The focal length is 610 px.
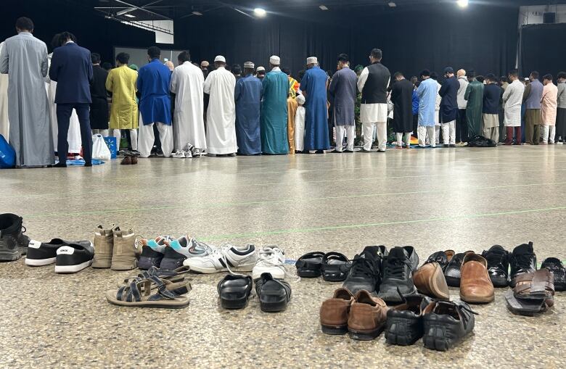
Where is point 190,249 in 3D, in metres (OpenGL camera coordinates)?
(-0.37, -0.26, -2.45)

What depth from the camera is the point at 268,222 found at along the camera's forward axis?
11.2ft

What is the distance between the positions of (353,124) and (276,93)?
154 centimetres

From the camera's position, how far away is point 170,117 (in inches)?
392

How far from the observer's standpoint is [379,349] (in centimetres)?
161

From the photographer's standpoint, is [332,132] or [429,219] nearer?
[429,219]

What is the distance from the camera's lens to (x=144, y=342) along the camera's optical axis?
5.45ft

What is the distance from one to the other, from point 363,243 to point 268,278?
92cm

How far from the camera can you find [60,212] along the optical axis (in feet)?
12.6

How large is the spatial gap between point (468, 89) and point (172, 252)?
1217 cm

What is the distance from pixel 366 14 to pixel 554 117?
8575 millimetres

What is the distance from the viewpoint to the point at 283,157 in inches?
386

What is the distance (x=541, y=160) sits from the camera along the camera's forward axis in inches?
331

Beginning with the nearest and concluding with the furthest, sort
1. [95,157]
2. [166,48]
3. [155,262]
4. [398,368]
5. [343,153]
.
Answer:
[398,368] < [155,262] < [95,157] < [343,153] < [166,48]

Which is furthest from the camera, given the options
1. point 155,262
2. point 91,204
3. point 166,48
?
point 166,48

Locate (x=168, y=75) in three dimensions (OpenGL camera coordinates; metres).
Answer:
(-1.83, 1.75, -9.73)

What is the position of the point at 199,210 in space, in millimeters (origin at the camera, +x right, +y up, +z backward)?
(-532, -167, -3879)

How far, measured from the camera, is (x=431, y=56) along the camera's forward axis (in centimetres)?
1992

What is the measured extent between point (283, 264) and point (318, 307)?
1.26ft

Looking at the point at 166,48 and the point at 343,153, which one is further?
the point at 166,48

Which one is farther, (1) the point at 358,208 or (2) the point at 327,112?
(2) the point at 327,112

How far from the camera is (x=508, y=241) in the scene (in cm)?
286

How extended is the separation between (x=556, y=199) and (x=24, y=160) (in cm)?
618
